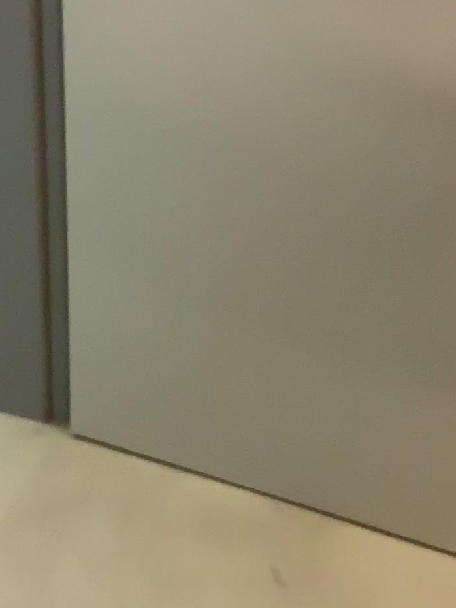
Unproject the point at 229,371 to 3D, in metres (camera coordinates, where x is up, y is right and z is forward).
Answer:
(-0.13, 0.00, 2.11)

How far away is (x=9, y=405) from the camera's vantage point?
7.89 ft

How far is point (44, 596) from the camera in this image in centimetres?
195

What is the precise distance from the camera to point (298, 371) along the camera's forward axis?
204 cm

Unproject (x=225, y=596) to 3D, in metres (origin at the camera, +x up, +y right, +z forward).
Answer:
(-0.54, 0.00, 1.97)

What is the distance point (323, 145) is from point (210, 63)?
0.24m

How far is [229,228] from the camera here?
1.95m

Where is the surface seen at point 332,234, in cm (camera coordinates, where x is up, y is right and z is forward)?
(13, 19, 187)

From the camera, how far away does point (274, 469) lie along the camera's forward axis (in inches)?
85.8

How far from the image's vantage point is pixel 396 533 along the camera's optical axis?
212cm

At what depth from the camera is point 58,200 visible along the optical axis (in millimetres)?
2109

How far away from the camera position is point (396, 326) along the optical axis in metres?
1.91

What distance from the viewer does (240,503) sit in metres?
2.20
